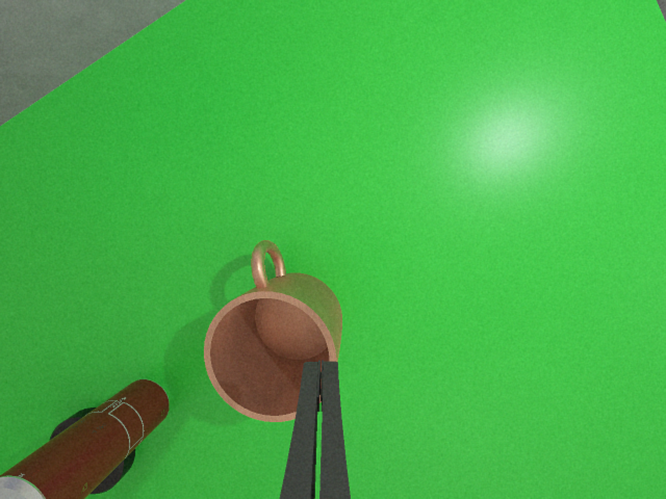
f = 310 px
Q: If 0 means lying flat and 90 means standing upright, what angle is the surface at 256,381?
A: around 89 degrees
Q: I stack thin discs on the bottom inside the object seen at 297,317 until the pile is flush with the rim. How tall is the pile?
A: around 84 millimetres
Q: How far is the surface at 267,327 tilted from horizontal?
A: around 0 degrees
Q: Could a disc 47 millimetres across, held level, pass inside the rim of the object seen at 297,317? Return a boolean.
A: true
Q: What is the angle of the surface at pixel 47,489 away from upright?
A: around 0 degrees
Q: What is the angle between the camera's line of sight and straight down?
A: around 9 degrees
